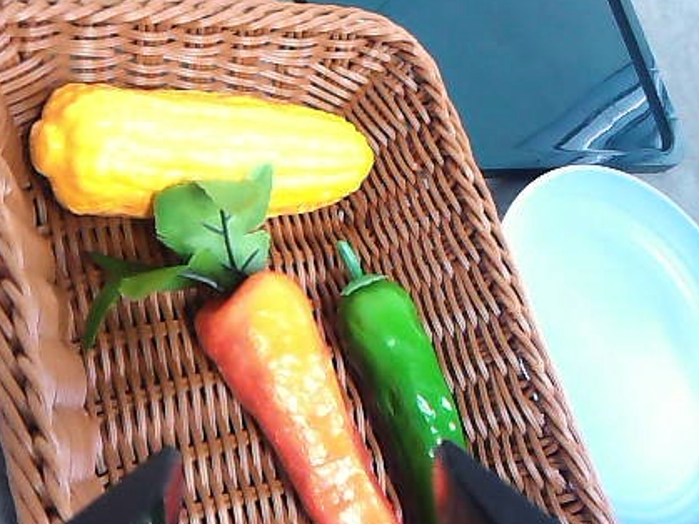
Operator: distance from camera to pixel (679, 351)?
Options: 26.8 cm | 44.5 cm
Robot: 44.5 cm
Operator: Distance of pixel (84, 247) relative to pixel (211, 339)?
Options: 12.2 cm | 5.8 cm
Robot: 5.8 cm
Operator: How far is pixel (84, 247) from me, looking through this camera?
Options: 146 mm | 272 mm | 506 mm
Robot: 272 mm
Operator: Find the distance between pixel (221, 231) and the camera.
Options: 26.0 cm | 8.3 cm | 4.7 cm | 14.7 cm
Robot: 26.0 cm
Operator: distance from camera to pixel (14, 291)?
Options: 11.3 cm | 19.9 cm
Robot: 19.9 cm
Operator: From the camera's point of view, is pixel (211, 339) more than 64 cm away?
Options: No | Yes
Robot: No
